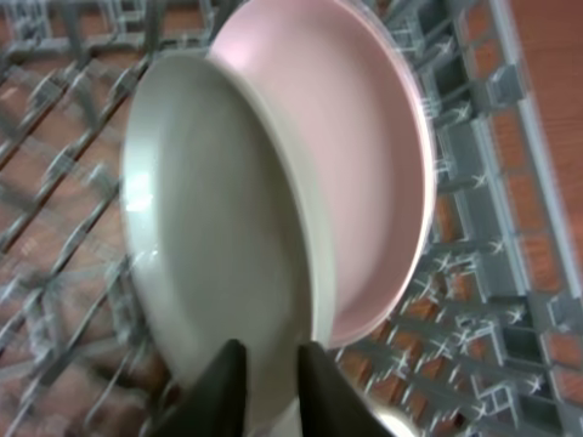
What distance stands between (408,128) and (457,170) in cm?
25.5

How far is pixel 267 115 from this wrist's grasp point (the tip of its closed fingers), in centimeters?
8.8

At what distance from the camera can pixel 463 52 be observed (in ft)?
1.156

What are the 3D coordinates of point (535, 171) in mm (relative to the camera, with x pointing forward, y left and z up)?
(317, -191, 37)

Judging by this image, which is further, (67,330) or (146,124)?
(67,330)

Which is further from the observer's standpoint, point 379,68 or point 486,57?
point 486,57

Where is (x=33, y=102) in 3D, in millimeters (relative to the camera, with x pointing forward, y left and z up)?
(269, 184, 83)

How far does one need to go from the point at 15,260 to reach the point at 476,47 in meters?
0.395

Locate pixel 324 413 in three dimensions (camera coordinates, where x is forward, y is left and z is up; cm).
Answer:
(6.1, -0.5, -3.0)

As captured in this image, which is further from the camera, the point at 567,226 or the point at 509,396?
the point at 567,226

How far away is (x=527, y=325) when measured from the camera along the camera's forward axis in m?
0.351

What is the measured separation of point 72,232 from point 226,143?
15.7 centimetres

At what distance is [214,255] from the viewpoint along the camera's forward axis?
20.9 cm

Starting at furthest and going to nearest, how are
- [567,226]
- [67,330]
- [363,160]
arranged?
[567,226] > [67,330] > [363,160]

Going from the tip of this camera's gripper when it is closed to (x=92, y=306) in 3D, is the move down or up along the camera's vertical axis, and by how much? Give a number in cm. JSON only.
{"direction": "down", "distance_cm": 2.8}

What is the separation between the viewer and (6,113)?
0.260m

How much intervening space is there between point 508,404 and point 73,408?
1.204 feet

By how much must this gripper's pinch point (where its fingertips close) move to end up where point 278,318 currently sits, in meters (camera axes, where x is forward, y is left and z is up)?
(0.077, 0.001, -0.009)

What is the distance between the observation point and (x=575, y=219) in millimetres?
463

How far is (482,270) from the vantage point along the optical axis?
37.8 centimetres

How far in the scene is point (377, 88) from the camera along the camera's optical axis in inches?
6.29

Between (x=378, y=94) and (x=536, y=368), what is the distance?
1.037ft

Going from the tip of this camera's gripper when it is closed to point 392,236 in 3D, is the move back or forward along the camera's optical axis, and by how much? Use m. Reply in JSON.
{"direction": "forward", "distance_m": 0.075}

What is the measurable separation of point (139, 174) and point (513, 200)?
303 mm

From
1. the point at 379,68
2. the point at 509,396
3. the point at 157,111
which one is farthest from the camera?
the point at 509,396

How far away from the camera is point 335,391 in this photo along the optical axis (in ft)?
0.220

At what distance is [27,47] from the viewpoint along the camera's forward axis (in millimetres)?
267
